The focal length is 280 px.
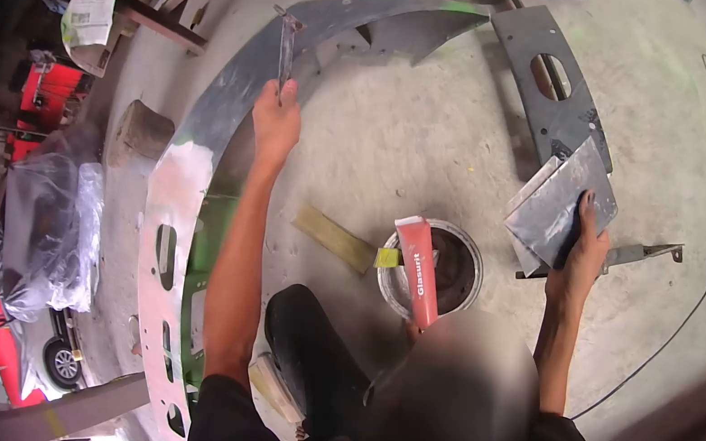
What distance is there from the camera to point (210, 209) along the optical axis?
0.740 meters

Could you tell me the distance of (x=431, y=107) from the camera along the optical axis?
625mm

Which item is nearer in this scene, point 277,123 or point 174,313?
point 277,123

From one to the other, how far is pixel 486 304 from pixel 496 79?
1.810ft

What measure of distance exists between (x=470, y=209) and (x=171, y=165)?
0.662m

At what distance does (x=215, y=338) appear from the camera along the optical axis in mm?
292

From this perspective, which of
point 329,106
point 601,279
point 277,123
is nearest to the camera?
point 277,123

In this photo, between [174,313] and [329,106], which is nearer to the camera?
[174,313]

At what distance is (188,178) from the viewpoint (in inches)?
19.24

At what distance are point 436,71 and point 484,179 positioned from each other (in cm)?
30.9

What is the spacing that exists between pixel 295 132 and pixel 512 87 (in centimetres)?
56.3

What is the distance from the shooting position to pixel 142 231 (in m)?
0.527

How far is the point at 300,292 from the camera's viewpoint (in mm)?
601

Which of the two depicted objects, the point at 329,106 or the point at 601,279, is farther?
the point at 329,106

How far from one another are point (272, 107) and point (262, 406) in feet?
2.861

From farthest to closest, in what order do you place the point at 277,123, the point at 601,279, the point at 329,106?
the point at 329,106 > the point at 601,279 > the point at 277,123

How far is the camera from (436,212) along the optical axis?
599 mm

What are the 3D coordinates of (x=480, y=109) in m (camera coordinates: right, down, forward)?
(0.305, -0.272, 0.585)

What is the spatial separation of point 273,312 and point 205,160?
0.346 meters

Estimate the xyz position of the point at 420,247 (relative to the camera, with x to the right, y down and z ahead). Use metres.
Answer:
(0.097, 0.039, 0.397)

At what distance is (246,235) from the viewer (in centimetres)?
33.6

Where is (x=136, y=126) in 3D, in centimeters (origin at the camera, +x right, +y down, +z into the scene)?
(-86.9, -38.7, 81.4)

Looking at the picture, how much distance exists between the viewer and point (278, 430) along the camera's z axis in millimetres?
729
